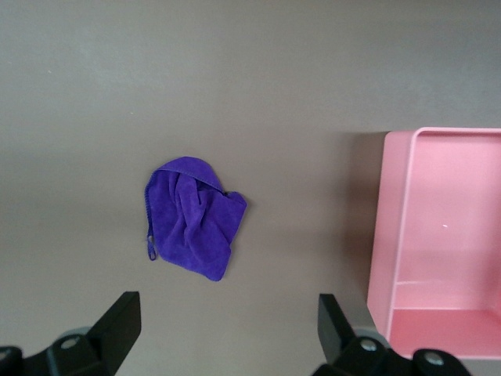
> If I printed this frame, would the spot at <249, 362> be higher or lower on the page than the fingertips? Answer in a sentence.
The spot at <249, 362> is lower in the frame.
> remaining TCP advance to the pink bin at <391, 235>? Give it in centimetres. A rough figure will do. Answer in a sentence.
The approach depth from the fingertips to the pink bin at <391, 235> is about 24 centimetres.
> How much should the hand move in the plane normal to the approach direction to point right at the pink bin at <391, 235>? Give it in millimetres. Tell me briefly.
Shift 203 millimetres right and 32 millimetres down.
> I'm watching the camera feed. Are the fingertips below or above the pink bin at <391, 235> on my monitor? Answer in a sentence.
The fingertips appear below the pink bin at <391, 235> in the picture.
